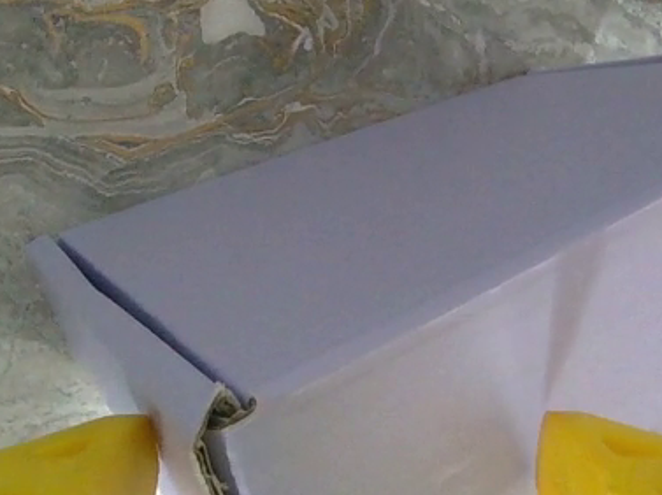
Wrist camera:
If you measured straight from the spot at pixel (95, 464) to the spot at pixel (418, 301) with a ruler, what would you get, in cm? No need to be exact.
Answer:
Close to 5 cm.
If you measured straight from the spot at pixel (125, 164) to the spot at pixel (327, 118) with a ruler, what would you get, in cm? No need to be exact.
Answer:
Close to 7 cm.
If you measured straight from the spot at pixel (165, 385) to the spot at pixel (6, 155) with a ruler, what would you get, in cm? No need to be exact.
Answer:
Close to 13 cm.
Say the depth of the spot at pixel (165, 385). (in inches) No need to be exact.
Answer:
It's 4 in away.
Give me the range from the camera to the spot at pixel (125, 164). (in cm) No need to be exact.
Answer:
21 cm from the camera.
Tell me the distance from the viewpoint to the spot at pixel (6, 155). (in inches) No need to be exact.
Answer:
Looks like 7 in.
